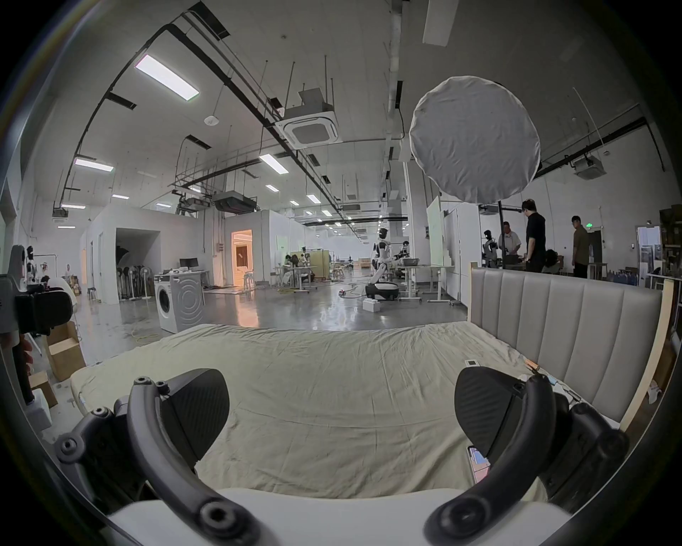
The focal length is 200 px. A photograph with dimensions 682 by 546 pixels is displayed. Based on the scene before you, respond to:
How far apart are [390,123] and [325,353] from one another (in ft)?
17.636

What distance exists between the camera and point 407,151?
13.476 ft

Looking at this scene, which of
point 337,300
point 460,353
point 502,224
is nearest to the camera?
point 460,353

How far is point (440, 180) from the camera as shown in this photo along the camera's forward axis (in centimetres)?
117.6

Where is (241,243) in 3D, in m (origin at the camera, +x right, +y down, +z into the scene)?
(-4.022, -1.196, 7.409)

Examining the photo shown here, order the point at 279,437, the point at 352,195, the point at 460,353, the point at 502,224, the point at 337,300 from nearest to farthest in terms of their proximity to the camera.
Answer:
the point at 279,437, the point at 460,353, the point at 502,224, the point at 337,300, the point at 352,195

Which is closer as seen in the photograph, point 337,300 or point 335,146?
point 337,300

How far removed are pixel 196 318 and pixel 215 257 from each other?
5396 millimetres

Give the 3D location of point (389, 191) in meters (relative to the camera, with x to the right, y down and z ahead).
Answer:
(1.885, -3.178, 7.339)

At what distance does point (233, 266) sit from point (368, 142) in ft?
22.333

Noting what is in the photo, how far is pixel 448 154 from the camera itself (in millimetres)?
1003

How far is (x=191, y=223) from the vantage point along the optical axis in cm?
641.9

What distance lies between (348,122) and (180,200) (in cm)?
656.3

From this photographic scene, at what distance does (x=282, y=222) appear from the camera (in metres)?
7.796

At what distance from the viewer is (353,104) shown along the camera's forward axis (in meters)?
4.252

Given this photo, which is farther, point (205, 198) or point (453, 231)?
point (205, 198)

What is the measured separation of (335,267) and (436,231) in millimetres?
4177

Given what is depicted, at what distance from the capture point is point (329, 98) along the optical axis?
3.972 m

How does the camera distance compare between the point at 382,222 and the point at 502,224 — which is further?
the point at 382,222

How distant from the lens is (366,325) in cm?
272.4

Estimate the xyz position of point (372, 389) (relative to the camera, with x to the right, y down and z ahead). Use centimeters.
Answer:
(10.3, 38.8, 60.0)

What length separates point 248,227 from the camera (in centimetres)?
727.6

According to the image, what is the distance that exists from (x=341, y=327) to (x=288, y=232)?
6.240 meters
